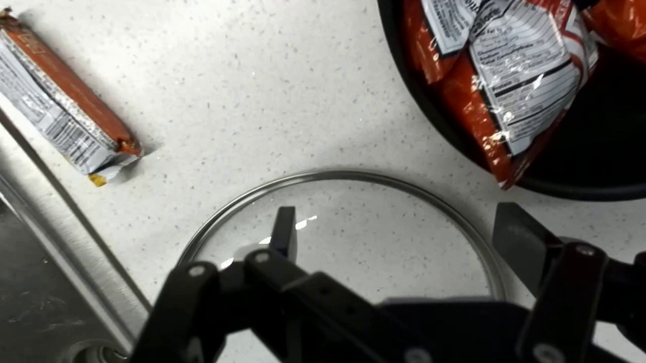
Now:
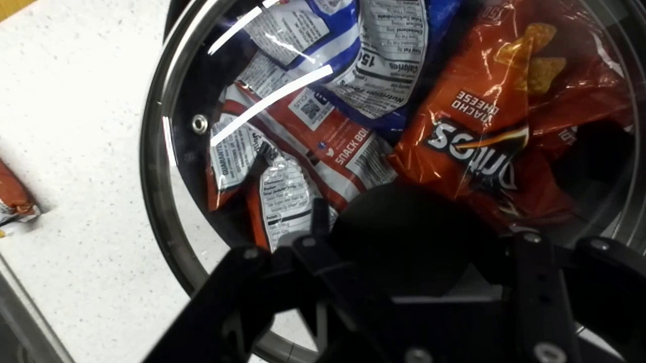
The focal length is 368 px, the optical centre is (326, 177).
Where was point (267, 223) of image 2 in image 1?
[494, 94]
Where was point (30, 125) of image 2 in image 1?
[132, 40]
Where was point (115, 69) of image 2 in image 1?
out of view
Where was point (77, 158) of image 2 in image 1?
[193, 77]
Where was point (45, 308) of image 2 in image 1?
[142, 279]
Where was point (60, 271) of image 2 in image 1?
[164, 229]
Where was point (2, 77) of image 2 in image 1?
out of view
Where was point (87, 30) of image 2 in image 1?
out of view
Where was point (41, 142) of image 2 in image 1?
[146, 62]
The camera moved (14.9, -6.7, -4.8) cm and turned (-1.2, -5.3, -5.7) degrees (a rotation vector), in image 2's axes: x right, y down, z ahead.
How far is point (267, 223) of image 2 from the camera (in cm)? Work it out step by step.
Match in image 1: (494, 94)
Lens distortion: small
With the camera's turn undone = (494, 94) rotated by (1.2, 5.3, 5.7) degrees = (546, 101)
Disparity in x = 546 − 267 = 279 px
Pixels from centre = 546 − 326 = 220 px
Depth = (focal length × move right − pixels from centre × move ahead) / disparity = (368 × 14.9 − 220 × (-4.8)) / 279 = (5483.2 − (-1056)) / 279 = 6539.2 / 279 = 23.4 cm
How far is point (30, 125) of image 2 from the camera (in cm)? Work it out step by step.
Match in image 1: (132, 40)
Lens distortion: small
With the camera's turn undone = (132, 40) rotated by (1.2, 5.3, 5.7) degrees = (186, 21)
Disparity in x = 186 − 30 = 156 px
Pixels from centre = 186 − 326 = -140 px
Depth = (focal length × move right − pixels from centre × move ahead) / disparity = (368 × 14.9 − (-140) × (-4.8)) / 156 = (5483.2 − 672) / 156 = 4811.2 / 156 = 30.8 cm
